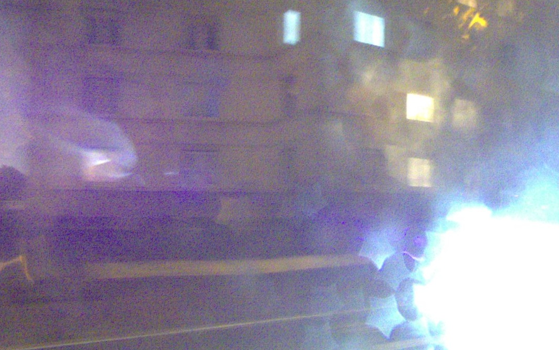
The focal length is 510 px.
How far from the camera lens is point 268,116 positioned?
24.3 metres

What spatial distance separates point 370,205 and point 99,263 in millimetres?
14694

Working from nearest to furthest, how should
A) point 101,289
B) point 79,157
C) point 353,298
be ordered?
point 353,298 < point 101,289 < point 79,157

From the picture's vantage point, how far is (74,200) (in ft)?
75.3

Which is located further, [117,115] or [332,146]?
[117,115]

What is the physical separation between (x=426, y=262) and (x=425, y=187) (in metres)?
11.8

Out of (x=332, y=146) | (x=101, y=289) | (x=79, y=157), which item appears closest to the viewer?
(x=101, y=289)

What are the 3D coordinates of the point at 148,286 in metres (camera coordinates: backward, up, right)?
(-9.30, -1.96, -2.37)

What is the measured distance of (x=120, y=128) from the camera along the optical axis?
2344cm

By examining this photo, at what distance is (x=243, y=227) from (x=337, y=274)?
236 centimetres

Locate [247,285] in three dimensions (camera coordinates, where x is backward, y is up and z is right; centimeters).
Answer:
(-950, -197, -58)

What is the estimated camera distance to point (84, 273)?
958 cm

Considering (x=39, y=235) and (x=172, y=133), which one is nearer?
(x=39, y=235)

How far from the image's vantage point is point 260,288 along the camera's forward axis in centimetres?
923

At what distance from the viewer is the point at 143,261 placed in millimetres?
10238

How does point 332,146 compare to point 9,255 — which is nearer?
point 9,255

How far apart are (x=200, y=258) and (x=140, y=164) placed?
44.5 feet

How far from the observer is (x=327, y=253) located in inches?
492

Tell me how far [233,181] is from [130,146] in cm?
488

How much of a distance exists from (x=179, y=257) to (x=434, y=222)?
54.9ft

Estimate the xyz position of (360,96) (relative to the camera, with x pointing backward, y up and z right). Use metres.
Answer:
(-23.22, 3.39, 3.65)

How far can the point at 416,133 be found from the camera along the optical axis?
2397 centimetres

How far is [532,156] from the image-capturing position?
2918 cm
